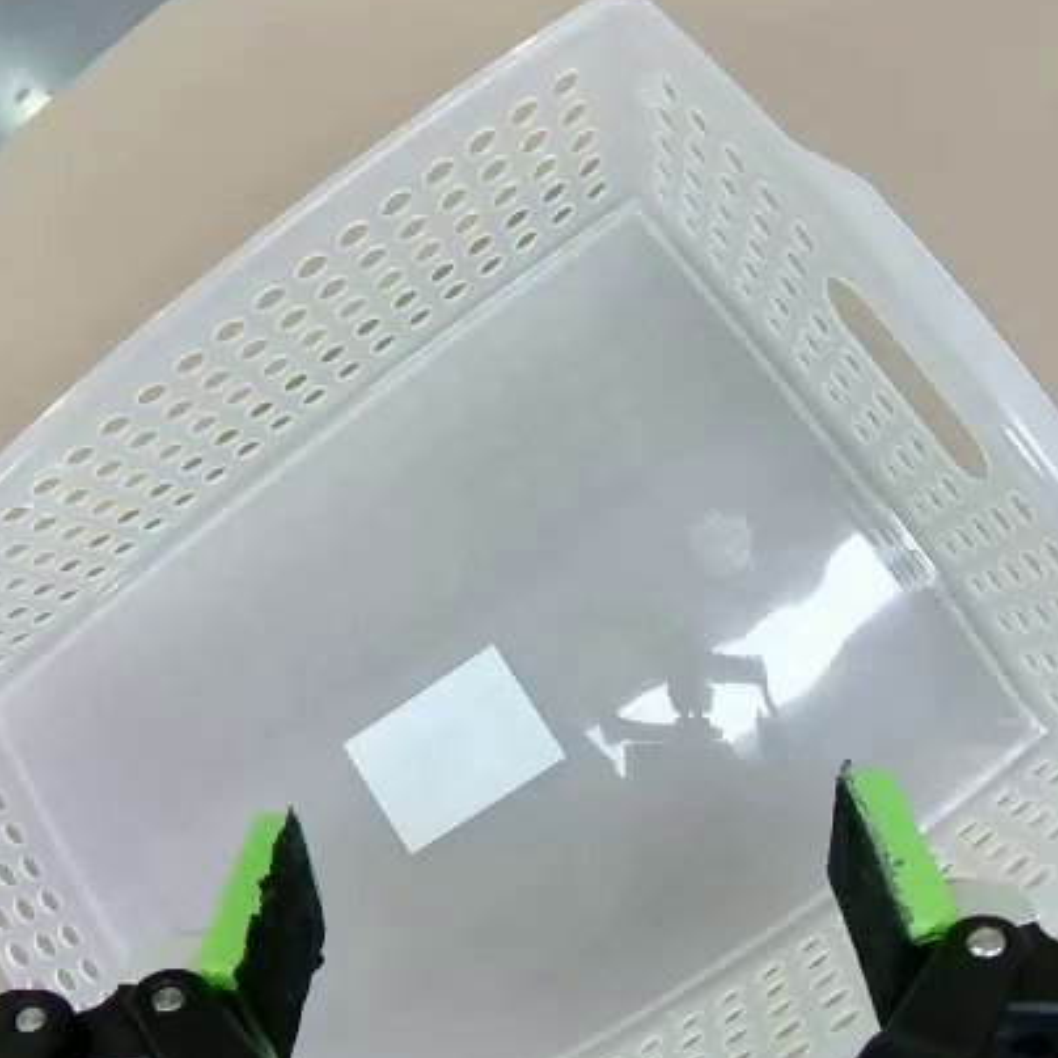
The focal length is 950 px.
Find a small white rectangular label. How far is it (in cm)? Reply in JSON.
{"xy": [454, 758], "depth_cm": 24.5}
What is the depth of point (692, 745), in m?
0.236
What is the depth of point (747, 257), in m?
0.222
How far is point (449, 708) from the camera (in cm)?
24.7
